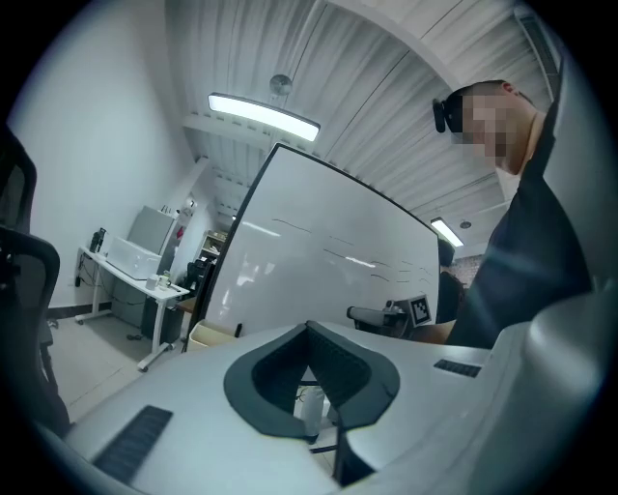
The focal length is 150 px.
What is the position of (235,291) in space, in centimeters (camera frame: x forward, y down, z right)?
(38.9, 13.1, -21.6)

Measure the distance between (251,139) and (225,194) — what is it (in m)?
1.922

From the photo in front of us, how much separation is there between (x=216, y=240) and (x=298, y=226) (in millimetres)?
3268

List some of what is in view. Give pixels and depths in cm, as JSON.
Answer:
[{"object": "box", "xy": [210, 334], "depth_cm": 30.0}]

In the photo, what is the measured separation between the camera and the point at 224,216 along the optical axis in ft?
10.707

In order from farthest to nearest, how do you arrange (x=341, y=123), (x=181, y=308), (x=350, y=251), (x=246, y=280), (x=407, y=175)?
(x=407, y=175)
(x=341, y=123)
(x=181, y=308)
(x=350, y=251)
(x=246, y=280)

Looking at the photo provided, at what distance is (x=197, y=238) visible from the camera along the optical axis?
2687mm

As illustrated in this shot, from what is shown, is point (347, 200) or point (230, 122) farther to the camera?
point (230, 122)

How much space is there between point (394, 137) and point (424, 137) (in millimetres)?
335

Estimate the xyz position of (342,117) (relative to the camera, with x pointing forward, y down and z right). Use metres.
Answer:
(1.235, -1.378, 0.352)

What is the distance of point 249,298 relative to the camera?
15.74 inches

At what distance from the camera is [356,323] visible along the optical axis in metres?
0.290

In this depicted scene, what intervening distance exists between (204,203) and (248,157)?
1.405 meters

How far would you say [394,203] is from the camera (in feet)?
2.317

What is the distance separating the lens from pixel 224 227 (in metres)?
3.225

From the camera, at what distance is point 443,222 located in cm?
162.6

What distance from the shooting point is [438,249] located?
79.4 cm

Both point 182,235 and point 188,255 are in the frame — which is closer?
point 182,235
